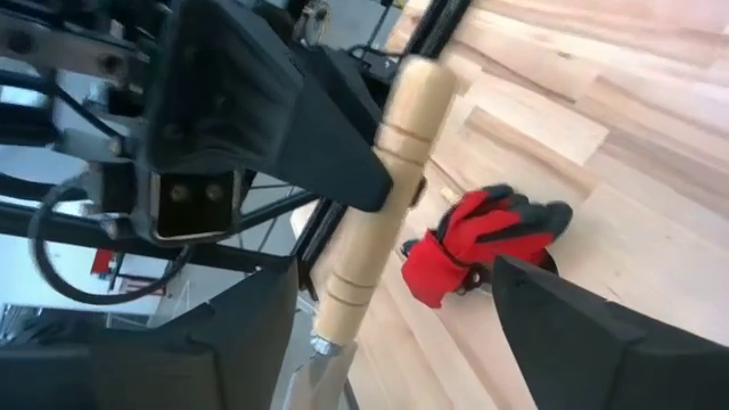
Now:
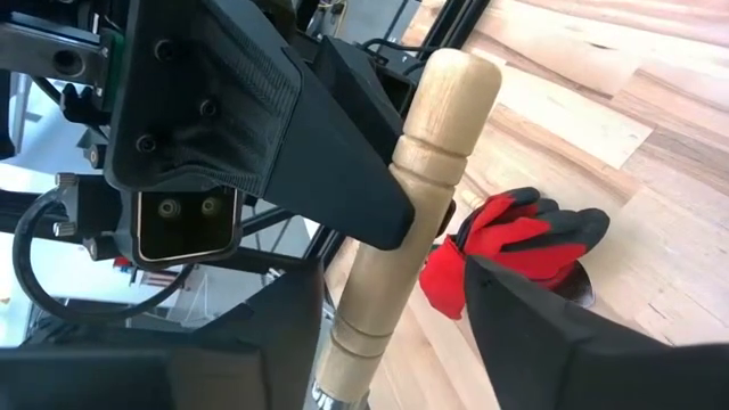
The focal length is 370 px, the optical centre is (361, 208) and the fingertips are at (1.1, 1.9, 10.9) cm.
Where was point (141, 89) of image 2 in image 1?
[173, 86]
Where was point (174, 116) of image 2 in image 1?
[197, 109]
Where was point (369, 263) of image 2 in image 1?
[357, 226]
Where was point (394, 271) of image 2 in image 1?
[378, 231]
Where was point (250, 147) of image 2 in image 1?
[259, 134]
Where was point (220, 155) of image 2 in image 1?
[235, 141]
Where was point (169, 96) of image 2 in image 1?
[194, 92]
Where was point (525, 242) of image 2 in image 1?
[498, 232]
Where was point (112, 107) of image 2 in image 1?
[145, 102]
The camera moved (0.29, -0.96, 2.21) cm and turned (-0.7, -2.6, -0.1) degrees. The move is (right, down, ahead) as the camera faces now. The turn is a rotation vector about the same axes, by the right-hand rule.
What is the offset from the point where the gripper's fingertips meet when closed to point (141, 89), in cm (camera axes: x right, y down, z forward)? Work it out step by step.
Match in image 1: (173, 86)
Lens distortion: small
With the camera's turn undone = (173, 86) rotated by (0.7, 2.6, 0.1) degrees = (193, 83)
Shift in x = 193 - 141 = 52 px
Pixels from centre = 193 - 361 = -168 px
Depth = (focal length * move right - pixels from centre * move ahead) / shift = (370 * 0.29 - (-168) * 2.21) / 52 = (107.3 - (-371.28)) / 52 = 478.58 / 52 = 9.2 cm
Right of the camera = (x - centre x) * depth / focal length = (141 - 361) * 9.2 / 370 = -5.5 cm
Down from the camera = (y - centre y) * depth / focal length = (89 - 208) * 9.2 / 370 = -3.0 cm
From the fingertips = (right, down, depth) - fingertips = (-5.5, -3.0, 9.2) - (1.1, 1.9, 10.9) = (-6.6, -4.9, -1.7) cm
Between the fingers? no
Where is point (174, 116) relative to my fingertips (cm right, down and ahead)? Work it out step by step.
Match in image 1: (197, 109)
Lens distortion: small
With the camera's turn undone = (197, 109) rotated by (0.7, 2.6, 0.1) degrees = (216, 106)
Shift in x = 216 - 174 = 42 px
Pixels from centre = 216 - 361 = -145 px
Depth = (focal length * move right - pixels from centre * move ahead) / shift = (370 * 0.29 - (-145) * 2.21) / 42 = (107.3 - (-320.45)) / 42 = 427.75 / 42 = 10.2 cm
Right of the camera = (x - centre x) * depth / focal length = (174 - 361) * 10.2 / 370 = -5.2 cm
Down from the camera = (y - centre y) * depth / focal length = (116 - 208) * 10.2 / 370 = -2.5 cm
From the fingertips = (right, down, depth) - fingertips = (-5.2, -2.5, 10.2) - (1.1, 1.9, 10.9) = (-6.3, -4.4, -0.7) cm
Between the fingers? no
